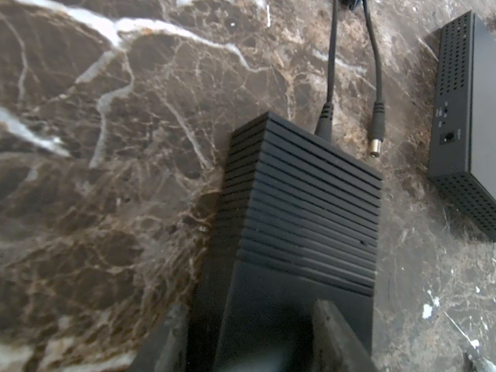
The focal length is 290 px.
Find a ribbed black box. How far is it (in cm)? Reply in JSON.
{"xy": [291, 251], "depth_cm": 9.8}
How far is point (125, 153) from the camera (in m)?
0.10
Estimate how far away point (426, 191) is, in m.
0.20
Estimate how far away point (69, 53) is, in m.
0.10
